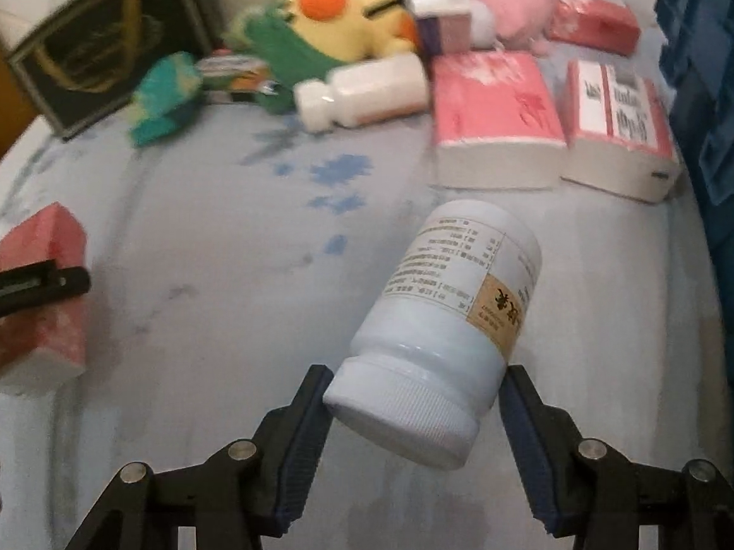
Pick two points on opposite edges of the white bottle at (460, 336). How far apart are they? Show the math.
Actual span ≈ 4.0 cm
Edge pixels: (380, 297), (507, 360)
Apparent span = √((507 - 380)² + (360 - 297)²) = 142 px
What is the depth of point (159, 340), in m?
0.228
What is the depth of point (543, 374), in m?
0.212
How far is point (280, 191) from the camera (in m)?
0.284
